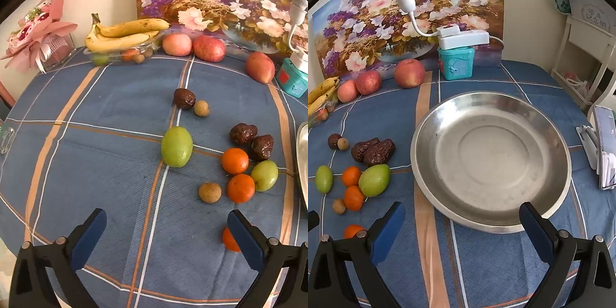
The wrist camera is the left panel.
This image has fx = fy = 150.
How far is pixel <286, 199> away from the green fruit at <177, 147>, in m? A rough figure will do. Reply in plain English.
The real-world distance between pixel <286, 199> and the green fruit at <177, 147> is approximately 0.19 meters.
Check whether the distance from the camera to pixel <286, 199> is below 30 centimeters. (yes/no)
yes
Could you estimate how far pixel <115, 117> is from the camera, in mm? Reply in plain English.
Pixel <115, 117> has a depth from the camera of 231 millimeters.
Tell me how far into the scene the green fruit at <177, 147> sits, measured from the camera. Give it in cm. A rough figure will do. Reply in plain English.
The green fruit at <177, 147> lies at roughly 16 centimeters from the camera.
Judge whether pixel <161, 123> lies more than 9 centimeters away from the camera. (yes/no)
yes
